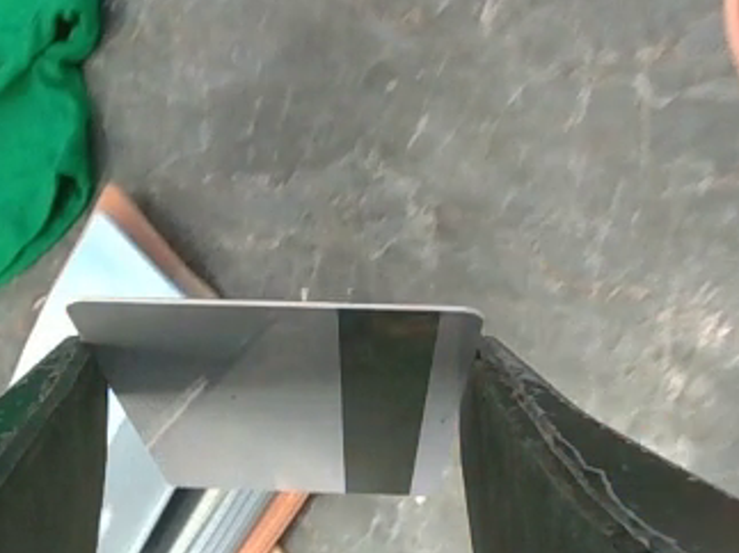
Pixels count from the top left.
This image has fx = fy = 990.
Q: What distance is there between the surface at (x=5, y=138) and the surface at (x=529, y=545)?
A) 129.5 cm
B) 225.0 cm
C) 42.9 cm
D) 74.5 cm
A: C) 42.9 cm
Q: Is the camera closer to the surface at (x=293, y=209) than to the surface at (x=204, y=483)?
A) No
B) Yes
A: A) No
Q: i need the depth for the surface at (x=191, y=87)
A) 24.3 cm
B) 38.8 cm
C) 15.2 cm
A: B) 38.8 cm
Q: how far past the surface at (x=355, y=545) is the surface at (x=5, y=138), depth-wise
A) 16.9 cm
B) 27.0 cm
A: A) 16.9 cm
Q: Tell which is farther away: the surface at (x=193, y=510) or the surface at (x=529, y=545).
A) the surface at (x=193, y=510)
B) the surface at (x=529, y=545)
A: A) the surface at (x=193, y=510)
